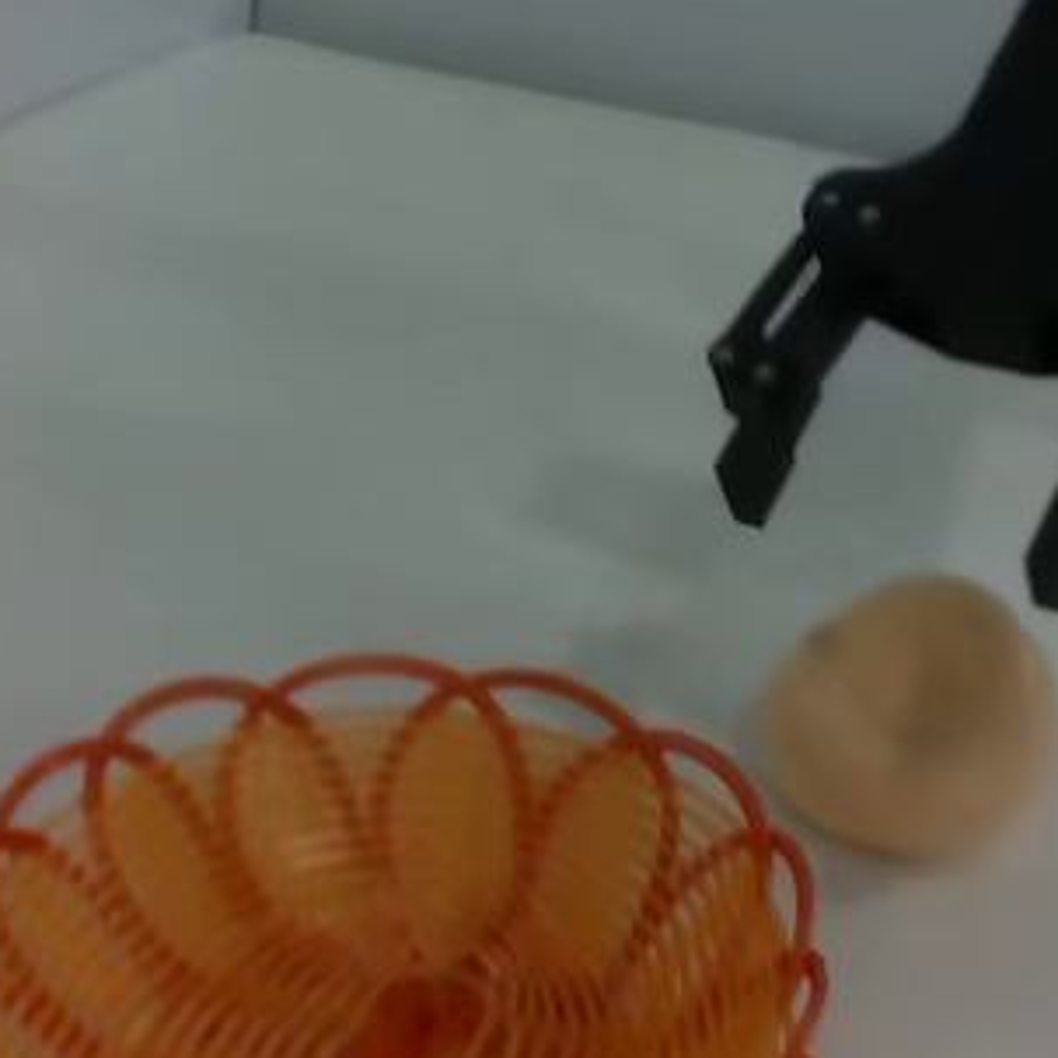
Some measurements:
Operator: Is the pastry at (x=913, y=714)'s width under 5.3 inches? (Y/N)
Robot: Y
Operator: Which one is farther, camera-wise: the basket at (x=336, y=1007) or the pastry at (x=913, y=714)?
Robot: The pastry
